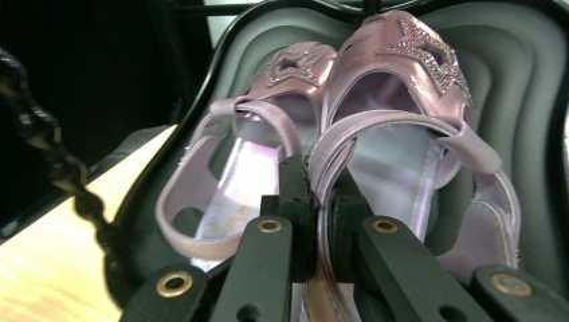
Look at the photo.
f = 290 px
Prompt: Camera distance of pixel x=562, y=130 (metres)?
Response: 0.154 metres from the camera.

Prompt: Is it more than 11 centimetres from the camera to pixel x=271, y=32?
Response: Yes.

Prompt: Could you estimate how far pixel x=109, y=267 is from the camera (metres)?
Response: I'd say 0.191 metres.

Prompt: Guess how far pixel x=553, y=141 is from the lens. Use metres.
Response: Roughly 0.153 metres.

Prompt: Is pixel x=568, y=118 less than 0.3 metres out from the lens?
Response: Yes.

